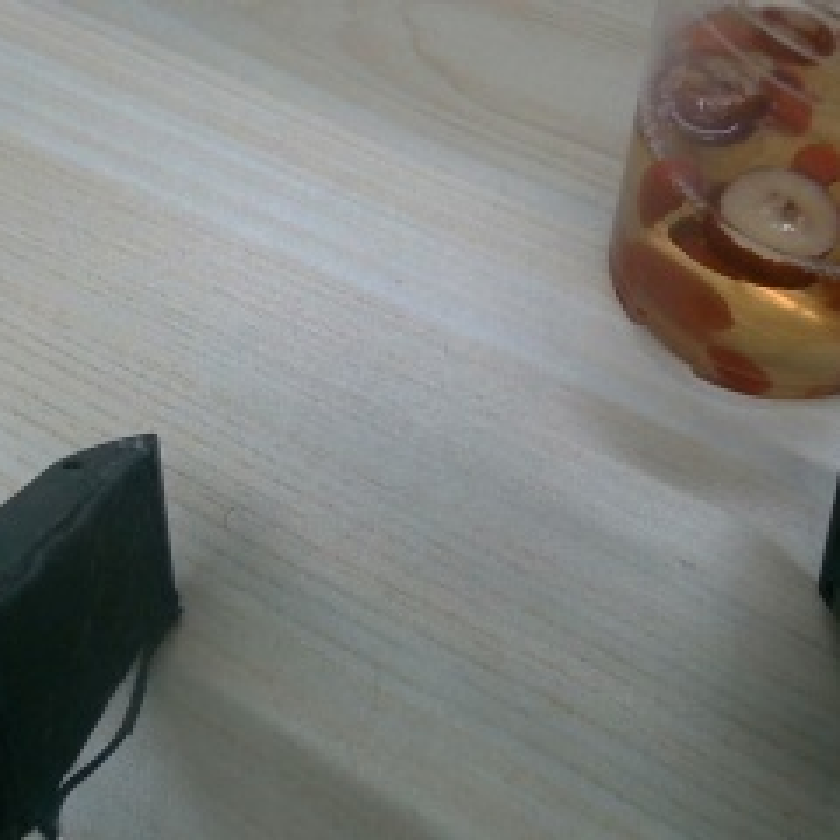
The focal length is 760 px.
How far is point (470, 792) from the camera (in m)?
0.088
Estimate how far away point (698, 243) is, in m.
0.095
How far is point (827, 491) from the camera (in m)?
0.106
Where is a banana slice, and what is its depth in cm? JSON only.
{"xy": [775, 232], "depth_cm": 8.7}
